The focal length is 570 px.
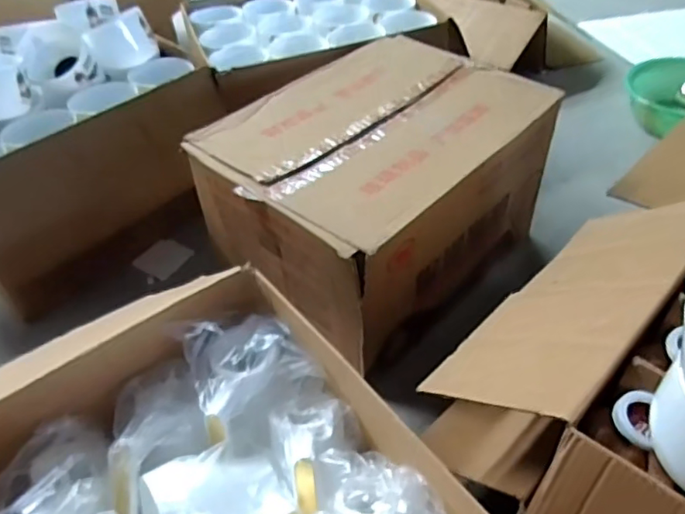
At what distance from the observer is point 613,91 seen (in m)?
1.969

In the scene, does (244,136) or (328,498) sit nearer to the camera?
(328,498)

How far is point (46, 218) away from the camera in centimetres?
118.9

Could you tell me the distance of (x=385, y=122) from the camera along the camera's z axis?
3.573 feet

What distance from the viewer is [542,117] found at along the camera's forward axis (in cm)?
105.7

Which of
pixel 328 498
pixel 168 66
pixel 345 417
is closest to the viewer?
pixel 328 498

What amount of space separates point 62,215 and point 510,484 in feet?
3.323

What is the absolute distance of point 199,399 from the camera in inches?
28.63

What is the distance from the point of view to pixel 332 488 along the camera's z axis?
0.675 meters

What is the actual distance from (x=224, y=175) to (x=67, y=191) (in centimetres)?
43.9

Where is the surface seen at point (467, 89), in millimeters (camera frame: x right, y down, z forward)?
(248, -331, 1137)

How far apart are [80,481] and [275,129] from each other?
0.676 metres

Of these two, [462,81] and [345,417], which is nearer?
[345,417]

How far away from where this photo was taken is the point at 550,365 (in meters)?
0.641

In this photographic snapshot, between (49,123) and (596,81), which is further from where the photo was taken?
(596,81)

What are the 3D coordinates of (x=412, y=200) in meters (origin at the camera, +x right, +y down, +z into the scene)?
(0.108, -0.087, 0.880)

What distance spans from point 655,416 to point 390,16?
1.259 meters

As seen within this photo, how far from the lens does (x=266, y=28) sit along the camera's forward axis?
1.493 metres

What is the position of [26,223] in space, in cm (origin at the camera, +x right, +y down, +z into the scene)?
(-64.3, -6.8, 116.8)

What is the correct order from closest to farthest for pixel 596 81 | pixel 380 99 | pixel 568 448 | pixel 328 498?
pixel 568 448
pixel 328 498
pixel 380 99
pixel 596 81

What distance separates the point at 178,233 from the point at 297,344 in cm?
73.1

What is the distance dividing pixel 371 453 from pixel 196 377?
0.246 metres

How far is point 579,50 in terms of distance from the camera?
6.573ft
